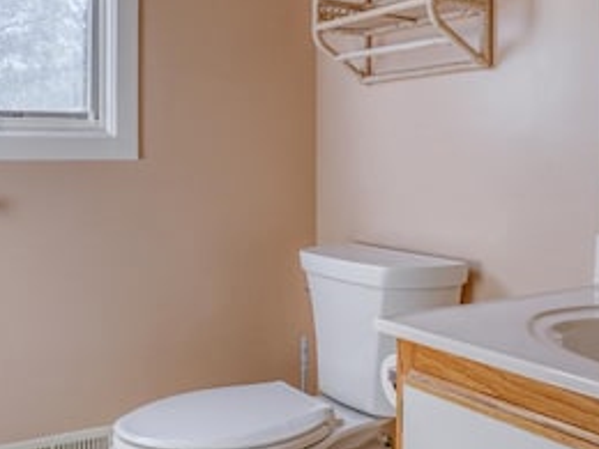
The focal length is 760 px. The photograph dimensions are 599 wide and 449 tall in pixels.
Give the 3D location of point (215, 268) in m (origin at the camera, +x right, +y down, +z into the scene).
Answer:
(-0.24, 0.12, 2.20)

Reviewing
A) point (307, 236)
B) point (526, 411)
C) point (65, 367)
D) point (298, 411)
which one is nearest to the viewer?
point (526, 411)

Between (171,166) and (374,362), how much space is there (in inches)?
30.4

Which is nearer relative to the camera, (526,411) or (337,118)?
(526,411)

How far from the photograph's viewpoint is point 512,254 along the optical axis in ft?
5.64

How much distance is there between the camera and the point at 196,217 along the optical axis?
2.16 metres

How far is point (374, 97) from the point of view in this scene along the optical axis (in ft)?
6.86

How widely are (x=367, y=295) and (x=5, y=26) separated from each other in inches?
45.0

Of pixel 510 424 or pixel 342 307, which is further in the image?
pixel 342 307

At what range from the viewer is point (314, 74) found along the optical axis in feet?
7.62

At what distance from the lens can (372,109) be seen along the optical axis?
2.11 m

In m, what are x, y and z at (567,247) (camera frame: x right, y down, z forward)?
(0.56, 0.04, 1.60)

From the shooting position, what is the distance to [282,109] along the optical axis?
228cm

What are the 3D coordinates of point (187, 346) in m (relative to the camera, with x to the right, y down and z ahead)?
(-0.32, 0.34, 2.18)

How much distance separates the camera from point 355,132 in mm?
2177

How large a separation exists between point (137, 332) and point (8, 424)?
0.39 meters

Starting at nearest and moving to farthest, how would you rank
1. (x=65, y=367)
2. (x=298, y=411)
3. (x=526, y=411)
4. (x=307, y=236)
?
(x=526, y=411) < (x=298, y=411) < (x=65, y=367) < (x=307, y=236)

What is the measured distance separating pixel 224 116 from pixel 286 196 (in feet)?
1.04

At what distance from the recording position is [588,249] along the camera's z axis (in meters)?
1.56

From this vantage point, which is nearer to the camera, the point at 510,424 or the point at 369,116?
the point at 510,424

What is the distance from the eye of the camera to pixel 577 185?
1.57 meters

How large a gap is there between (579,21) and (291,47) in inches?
37.8

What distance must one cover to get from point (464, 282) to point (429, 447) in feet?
2.41
